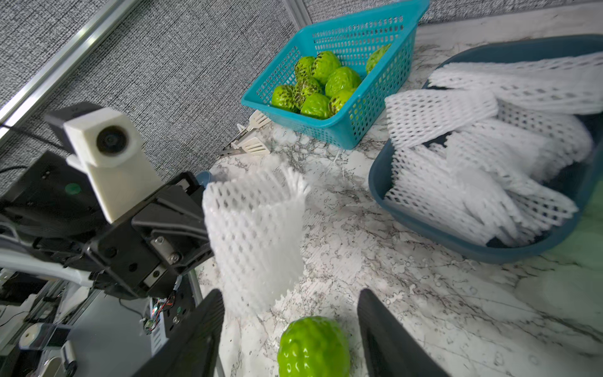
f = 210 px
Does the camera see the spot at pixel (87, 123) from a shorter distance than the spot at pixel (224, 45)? yes
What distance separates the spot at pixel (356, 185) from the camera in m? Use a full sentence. The range from the camera to the spot at pixel (356, 185) is 0.355 meters.
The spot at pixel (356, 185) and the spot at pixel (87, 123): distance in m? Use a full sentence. The spot at pixel (356, 185) and the spot at pixel (87, 123) sit about 0.326 meters from each other.
